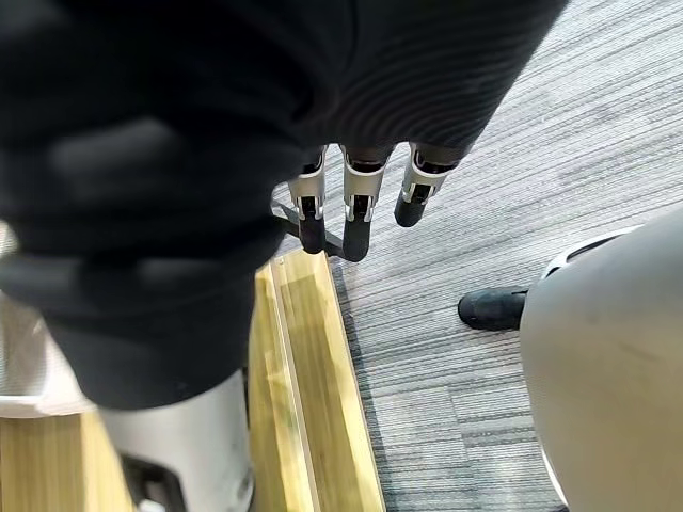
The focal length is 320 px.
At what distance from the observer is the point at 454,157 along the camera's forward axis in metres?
0.10

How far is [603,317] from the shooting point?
0.12 meters

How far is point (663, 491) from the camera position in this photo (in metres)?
0.09

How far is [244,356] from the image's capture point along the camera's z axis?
0.250 ft

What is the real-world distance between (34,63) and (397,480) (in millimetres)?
635

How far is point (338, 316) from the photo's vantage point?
516 mm

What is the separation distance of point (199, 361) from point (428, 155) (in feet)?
0.30

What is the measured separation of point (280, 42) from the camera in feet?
0.15

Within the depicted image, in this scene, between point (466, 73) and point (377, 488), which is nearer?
point (466, 73)

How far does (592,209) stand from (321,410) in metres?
0.49

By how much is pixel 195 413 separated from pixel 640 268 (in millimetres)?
147

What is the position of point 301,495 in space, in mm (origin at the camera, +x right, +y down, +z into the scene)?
(-29, 219, 312)

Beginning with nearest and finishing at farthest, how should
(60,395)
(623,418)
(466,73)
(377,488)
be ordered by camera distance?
(466,73) → (623,418) → (60,395) → (377,488)

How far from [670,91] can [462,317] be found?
17.14 inches

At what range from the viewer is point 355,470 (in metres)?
0.46

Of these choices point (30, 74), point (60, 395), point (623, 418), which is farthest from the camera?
point (60, 395)

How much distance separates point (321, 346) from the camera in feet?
1.67

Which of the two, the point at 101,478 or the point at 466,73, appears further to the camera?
the point at 101,478

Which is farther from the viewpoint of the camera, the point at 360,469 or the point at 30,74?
the point at 360,469

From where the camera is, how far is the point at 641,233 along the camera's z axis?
0.402ft

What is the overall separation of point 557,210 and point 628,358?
0.46m

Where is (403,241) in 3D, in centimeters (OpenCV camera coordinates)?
(12.9, -5.0, 57.6)

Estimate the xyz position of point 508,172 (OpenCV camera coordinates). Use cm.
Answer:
(28.4, -15.7, 51.8)
